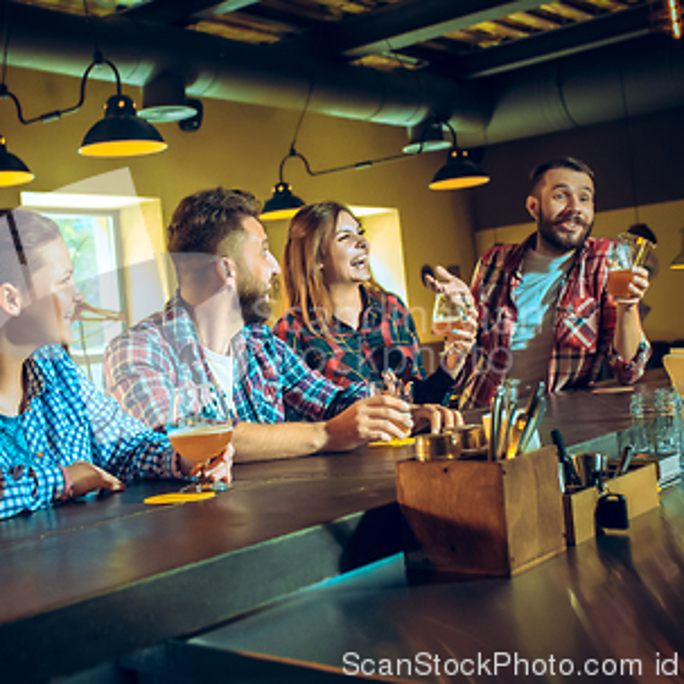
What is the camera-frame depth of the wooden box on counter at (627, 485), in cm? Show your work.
Edges: (564, 522), (657, 483)
Actual size across the line of sight ~ 15.9 cm
Apparent size = sqrt((657 - 564)**2 + (522 - 483)**2) = 101 px
Focal length ~ 920 px
Depth = focal length * actual size / apparent size = 920 * 15.9 / 101 = 144.8 cm
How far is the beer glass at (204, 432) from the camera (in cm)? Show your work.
Edges: (199, 384), (199, 492)
Actual size across the line of sight ~ 17.6 cm
Apparent size = 492 - 384 = 108 px
Depth = focal length * actual size / apparent size = 920 * 17.6 / 108 = 149.9 cm
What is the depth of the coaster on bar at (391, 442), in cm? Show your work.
Edges: (368, 445), (414, 440)
Actual size across the line of sight ~ 10.3 cm
Apparent size = sqrt((414 - 368)**2 + (445 - 440)**2) = 46 px
Depth = focal length * actual size / apparent size = 920 * 10.3 / 46 = 206.0 cm
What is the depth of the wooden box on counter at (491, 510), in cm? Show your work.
Edges: (400, 510), (564, 510)
Actual size across the line of sight ~ 22.5 cm
Apparent size = 564 - 400 = 164 px
Depth = focal length * actual size / apparent size = 920 * 22.5 / 164 = 126.2 cm
